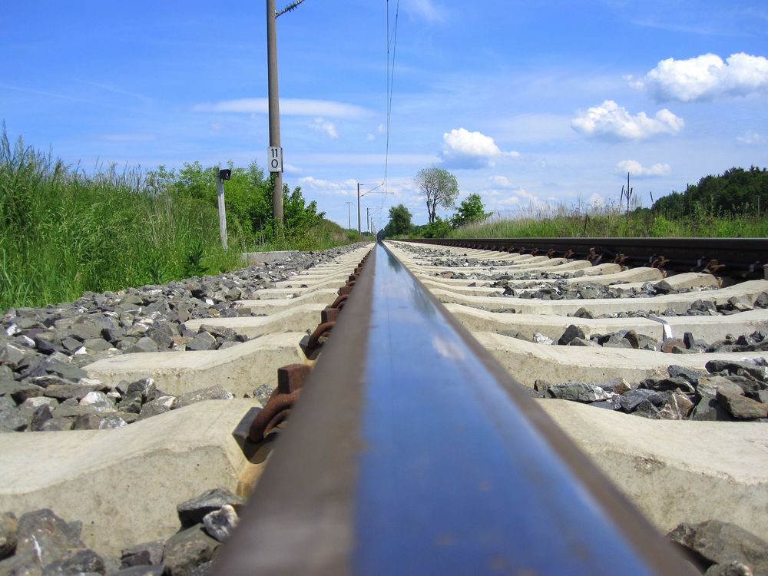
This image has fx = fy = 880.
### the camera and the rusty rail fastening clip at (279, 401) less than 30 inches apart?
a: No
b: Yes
a

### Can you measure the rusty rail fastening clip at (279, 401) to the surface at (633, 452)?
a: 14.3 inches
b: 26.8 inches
a

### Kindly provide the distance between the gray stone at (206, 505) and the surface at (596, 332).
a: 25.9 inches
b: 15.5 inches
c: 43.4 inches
a

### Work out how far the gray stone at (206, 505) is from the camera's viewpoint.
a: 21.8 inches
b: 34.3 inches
b

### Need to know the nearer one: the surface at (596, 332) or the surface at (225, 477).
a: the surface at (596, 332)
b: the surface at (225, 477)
b

